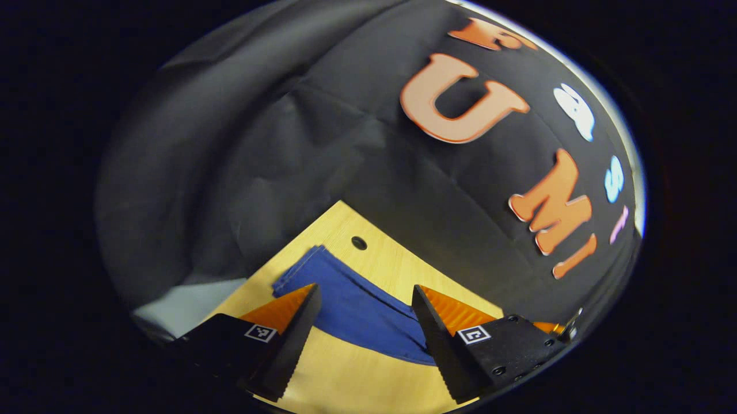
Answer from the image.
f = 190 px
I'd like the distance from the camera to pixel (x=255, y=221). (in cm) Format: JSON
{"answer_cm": 58.6}

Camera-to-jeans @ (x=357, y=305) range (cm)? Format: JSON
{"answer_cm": 37.6}

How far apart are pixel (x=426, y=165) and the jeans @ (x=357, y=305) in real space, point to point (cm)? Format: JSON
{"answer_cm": 47.6}

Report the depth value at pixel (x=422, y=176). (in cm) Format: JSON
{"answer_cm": 54.0}

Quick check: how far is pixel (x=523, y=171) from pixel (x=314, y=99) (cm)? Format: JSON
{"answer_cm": 68.3}

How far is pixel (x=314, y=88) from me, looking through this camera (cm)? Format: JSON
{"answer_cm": 41.7}

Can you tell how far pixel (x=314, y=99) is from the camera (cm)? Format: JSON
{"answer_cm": 44.1}

